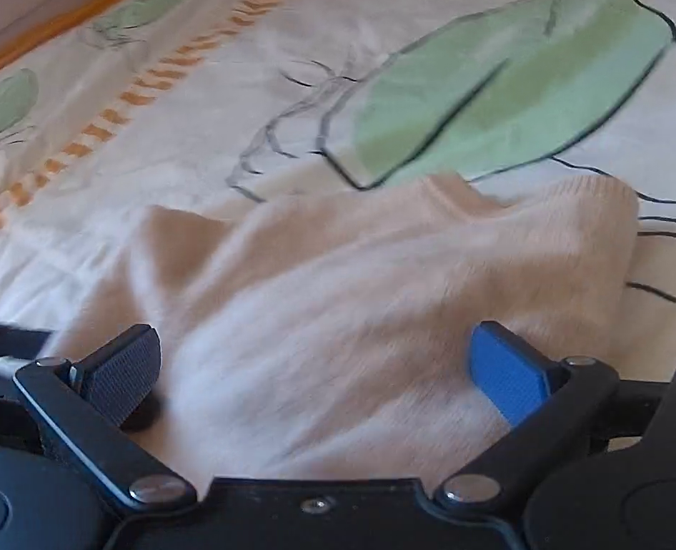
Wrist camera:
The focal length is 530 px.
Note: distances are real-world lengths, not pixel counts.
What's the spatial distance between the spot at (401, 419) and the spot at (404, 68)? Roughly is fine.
32 centimeters.
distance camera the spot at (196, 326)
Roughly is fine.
20 centimeters.
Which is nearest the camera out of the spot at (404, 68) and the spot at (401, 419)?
The spot at (401, 419).
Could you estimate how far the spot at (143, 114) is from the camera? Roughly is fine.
52 centimeters.
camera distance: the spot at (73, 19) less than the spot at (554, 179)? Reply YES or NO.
NO.
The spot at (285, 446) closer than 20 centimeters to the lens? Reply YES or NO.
YES.
